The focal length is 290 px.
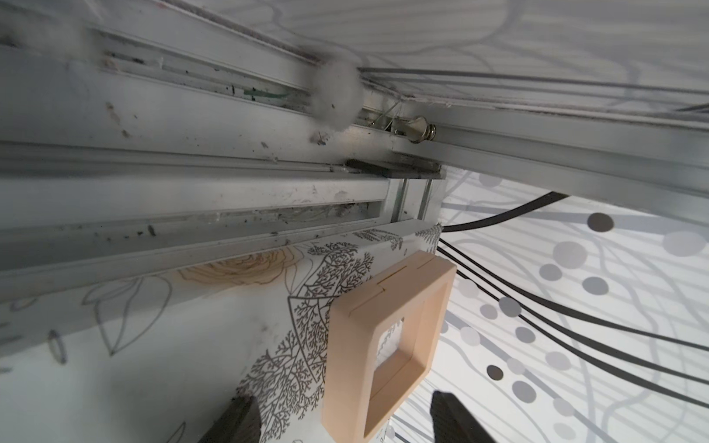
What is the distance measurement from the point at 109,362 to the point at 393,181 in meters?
0.135

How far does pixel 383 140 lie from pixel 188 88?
0.121m

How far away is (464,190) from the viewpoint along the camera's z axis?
20.9 cm

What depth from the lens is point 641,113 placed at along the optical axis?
0.117 meters

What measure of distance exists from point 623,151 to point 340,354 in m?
0.143

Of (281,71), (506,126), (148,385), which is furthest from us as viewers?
(506,126)

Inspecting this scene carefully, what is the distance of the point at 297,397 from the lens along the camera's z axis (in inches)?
4.63

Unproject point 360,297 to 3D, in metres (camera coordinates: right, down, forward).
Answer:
(0.002, 0.029, 0.119)

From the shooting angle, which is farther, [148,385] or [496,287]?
[496,287]

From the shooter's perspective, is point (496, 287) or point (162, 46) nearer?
point (162, 46)

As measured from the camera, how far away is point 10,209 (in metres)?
0.058

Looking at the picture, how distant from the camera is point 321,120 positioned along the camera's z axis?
0.140m

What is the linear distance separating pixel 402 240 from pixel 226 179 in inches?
3.44

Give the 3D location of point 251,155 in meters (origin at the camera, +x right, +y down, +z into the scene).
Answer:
(-0.044, -0.026, 0.123)

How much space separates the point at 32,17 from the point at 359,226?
11.9cm

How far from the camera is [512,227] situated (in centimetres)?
19.2

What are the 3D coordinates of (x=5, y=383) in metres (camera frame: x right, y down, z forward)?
(-0.063, 0.027, 0.048)

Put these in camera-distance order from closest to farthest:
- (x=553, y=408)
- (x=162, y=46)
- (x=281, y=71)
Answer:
1. (x=162, y=46)
2. (x=281, y=71)
3. (x=553, y=408)

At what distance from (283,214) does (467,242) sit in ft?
0.469

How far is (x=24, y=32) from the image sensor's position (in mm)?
66

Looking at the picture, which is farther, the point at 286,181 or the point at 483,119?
the point at 483,119

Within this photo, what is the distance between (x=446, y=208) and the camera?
219 millimetres

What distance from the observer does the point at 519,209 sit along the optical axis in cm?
18.8
